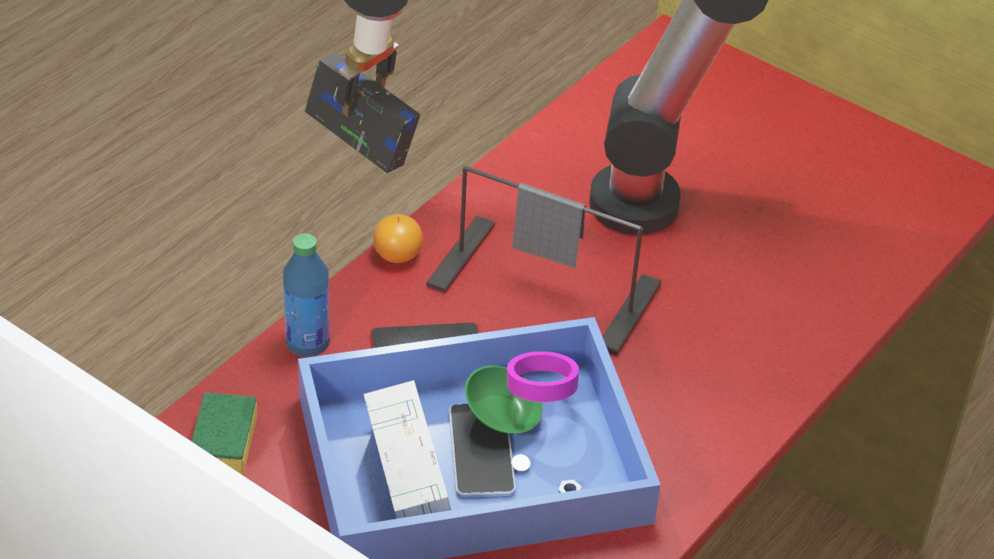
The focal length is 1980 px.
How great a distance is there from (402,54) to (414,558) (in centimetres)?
238.0

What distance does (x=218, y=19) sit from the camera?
470.8cm

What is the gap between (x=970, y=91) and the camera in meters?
2.982

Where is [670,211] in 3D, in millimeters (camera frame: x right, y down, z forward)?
(252, -99, 2881)

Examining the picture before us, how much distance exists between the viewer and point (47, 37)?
4.626 metres

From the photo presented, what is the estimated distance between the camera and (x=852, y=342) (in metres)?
2.746

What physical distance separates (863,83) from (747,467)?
80.6 centimetres

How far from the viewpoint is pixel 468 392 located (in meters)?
2.579

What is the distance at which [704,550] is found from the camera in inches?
141.78

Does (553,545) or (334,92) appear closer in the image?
(553,545)

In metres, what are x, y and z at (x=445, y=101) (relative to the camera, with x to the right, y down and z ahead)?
(-0.118, -0.406, 4.519)

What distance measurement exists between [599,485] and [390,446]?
27.5cm

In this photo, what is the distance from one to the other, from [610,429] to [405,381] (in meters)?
0.279

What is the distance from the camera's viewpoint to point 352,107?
2878mm

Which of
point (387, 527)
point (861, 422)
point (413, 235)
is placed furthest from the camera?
point (861, 422)

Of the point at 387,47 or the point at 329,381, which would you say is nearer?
the point at 329,381

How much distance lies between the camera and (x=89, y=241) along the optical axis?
4.127m
